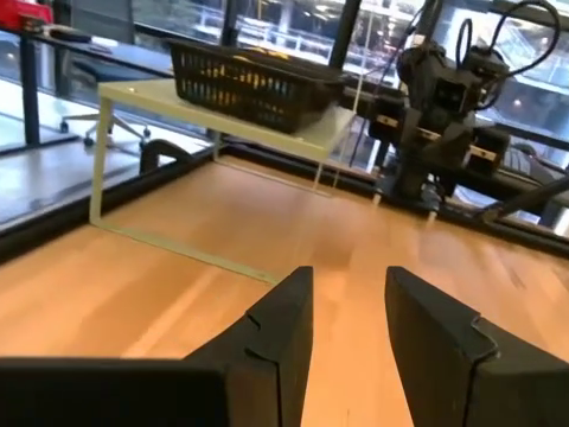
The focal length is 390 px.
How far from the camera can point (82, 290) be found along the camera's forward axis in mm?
336

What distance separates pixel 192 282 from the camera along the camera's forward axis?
378mm

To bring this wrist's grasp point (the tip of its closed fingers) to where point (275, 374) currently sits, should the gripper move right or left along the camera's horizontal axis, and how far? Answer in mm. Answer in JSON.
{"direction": "left", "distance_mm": 20}

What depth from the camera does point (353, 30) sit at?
1131 mm

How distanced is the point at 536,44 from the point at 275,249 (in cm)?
333.0

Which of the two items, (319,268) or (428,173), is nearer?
(319,268)

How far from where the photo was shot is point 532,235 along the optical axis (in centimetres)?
68.5

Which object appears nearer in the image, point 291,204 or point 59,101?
point 291,204

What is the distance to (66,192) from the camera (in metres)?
2.206

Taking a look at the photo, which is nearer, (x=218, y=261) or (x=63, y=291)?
(x=63, y=291)

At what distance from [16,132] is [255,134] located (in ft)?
10.266

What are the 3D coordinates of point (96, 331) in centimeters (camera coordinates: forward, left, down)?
(29.8, 14.1, 8.9)

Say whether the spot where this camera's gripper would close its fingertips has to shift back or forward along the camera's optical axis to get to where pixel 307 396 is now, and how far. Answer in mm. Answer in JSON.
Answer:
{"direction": "forward", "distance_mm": 174}

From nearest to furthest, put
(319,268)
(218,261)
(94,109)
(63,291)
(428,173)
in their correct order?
(63,291), (218,261), (319,268), (428,173), (94,109)

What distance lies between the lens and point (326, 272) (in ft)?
1.473

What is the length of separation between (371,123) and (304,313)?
520mm

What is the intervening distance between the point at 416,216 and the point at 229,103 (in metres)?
0.451

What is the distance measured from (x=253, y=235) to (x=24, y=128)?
9.427ft

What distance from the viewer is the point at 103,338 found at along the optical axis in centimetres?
29.4

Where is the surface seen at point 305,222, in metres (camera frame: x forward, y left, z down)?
(0.564, -0.032, 0.013)

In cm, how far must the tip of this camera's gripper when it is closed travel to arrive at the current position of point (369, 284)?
35.1

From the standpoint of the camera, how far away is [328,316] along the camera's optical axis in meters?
0.375

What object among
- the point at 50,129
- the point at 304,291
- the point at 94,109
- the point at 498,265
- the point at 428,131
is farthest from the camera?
the point at 94,109

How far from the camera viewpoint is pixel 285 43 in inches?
128.19

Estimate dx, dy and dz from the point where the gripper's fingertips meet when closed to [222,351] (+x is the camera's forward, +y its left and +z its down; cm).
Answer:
(-4.7, 2.8, 0.2)

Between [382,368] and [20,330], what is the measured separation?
0.279 m

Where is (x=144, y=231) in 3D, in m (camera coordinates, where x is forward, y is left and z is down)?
(0.442, 0.157, 0.021)
